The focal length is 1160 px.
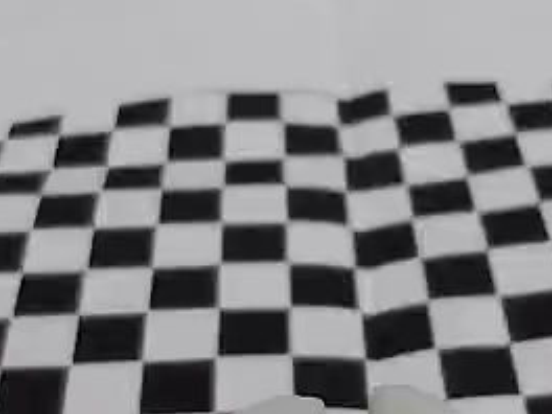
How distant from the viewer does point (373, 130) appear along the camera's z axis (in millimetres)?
408

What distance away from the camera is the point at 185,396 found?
0.301 metres

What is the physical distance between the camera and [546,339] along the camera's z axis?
310 millimetres

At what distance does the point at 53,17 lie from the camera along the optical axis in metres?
0.491

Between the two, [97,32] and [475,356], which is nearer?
[475,356]

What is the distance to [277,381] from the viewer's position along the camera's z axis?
11.97 inches

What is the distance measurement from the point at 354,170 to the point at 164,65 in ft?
0.336

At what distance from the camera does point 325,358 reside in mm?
312

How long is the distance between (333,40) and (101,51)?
0.095m

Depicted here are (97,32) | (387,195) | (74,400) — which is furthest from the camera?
(97,32)

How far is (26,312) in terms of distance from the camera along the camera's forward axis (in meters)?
0.331

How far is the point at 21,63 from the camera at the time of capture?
0.459 metres

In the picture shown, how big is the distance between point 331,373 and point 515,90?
0.158 m

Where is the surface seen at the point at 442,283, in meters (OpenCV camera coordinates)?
(0.049, 0.022, 0.335)

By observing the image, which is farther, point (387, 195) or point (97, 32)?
point (97, 32)

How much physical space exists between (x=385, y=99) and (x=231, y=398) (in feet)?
0.527

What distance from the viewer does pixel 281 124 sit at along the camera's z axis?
16.19 inches

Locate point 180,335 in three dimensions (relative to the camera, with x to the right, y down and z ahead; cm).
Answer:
(-2.7, 3.6, 32.0)

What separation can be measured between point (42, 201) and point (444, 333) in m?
0.143

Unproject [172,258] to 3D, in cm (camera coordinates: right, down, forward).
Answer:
(-3.1, 1.6, 34.9)

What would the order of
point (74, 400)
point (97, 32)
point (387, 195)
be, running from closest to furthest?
1. point (74, 400)
2. point (387, 195)
3. point (97, 32)

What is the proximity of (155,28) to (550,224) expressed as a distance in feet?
0.663
